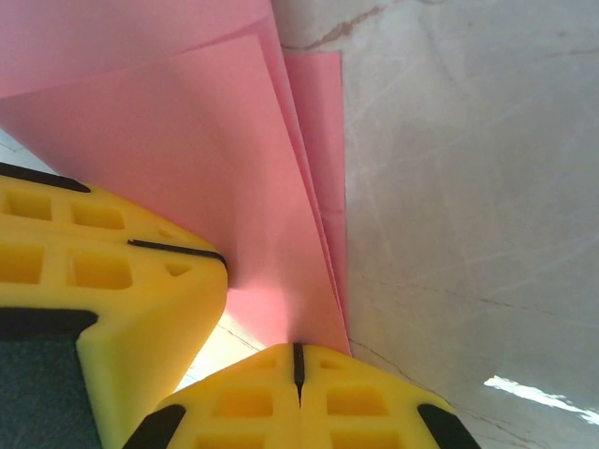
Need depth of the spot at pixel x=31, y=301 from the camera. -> about 5.1 cm
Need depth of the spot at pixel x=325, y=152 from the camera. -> about 6.5 cm
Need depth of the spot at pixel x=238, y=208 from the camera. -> about 7.7 cm
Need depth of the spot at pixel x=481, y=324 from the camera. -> about 6.6 cm
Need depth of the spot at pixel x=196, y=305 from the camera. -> about 7.4 cm
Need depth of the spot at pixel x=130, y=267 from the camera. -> about 6.8 cm
